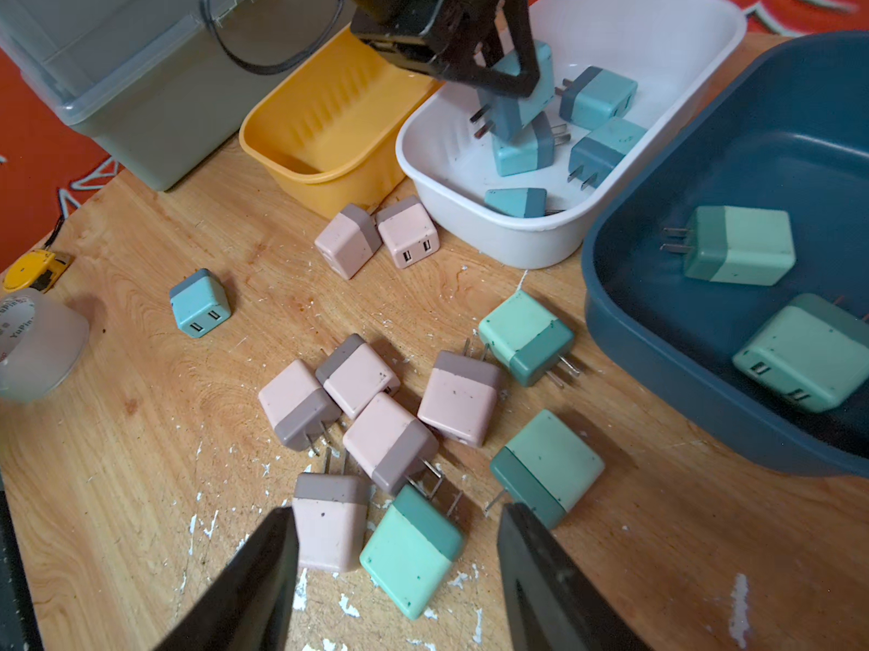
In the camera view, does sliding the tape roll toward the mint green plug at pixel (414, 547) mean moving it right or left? right
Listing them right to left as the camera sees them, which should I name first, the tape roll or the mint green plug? the mint green plug
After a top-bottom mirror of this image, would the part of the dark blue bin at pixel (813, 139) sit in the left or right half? right
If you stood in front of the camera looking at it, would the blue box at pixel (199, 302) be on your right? yes
